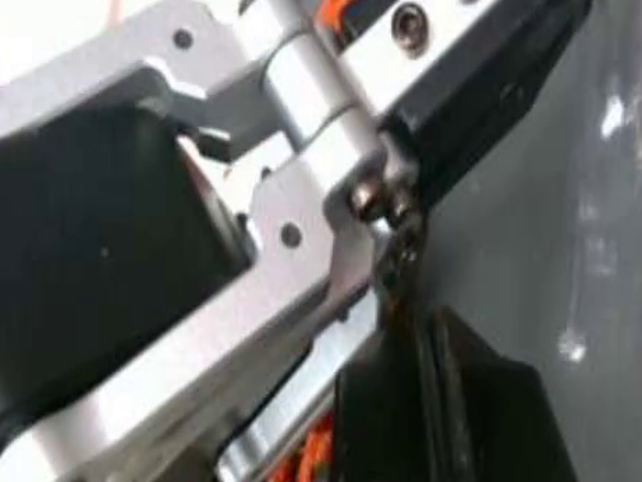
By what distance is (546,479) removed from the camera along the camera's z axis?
0.299 ft

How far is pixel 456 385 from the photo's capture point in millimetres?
110

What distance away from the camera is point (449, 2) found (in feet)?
0.355

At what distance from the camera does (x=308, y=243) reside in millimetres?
91

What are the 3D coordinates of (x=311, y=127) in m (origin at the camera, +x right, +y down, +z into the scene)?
(-0.001, -0.012, 0.099)

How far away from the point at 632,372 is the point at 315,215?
7.6cm

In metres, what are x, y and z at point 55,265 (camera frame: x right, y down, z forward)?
(-0.030, 0.002, 0.078)

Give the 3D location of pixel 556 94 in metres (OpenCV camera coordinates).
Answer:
(0.058, -0.027, 0.165)

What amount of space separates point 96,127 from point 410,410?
0.185ft

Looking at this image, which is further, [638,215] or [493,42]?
[638,215]

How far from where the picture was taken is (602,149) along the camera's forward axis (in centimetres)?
14.8

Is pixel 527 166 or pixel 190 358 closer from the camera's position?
pixel 190 358

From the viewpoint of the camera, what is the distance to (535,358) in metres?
0.154

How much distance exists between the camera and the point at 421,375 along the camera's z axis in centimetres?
11.6

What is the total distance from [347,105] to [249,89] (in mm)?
15

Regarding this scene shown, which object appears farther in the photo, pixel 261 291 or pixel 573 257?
pixel 573 257

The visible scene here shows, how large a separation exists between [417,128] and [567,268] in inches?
2.48

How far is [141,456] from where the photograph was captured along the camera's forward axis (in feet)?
0.263

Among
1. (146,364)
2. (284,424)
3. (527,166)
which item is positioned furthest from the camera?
(527,166)

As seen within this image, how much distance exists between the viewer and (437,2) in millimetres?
108

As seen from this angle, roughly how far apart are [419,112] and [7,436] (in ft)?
0.218

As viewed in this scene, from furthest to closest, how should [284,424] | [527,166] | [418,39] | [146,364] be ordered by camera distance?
[527,166]
[284,424]
[418,39]
[146,364]
